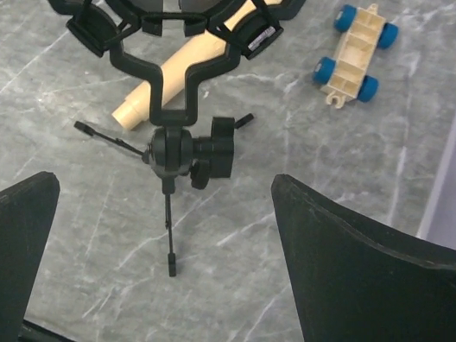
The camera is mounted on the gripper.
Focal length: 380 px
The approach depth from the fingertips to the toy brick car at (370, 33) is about 0.25 m.
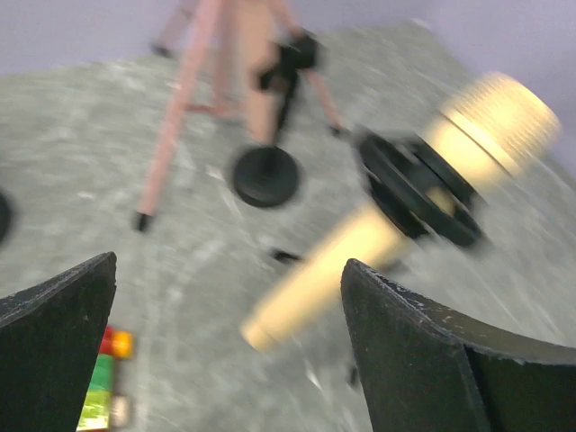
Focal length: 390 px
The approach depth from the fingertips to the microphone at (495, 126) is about 0.08 m.
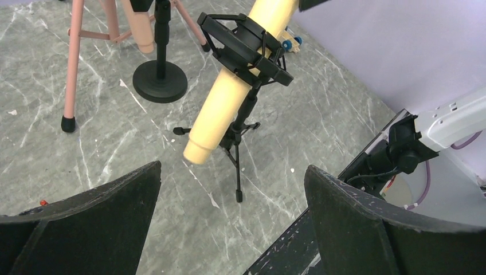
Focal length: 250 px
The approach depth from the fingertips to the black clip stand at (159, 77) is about 0.33 m.
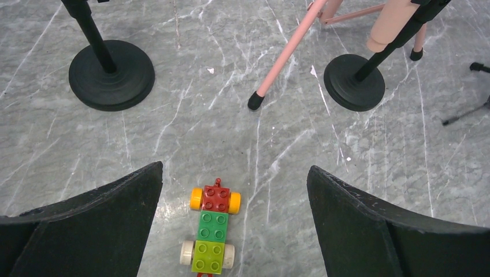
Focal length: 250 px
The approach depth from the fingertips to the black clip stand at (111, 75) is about 0.21 m.
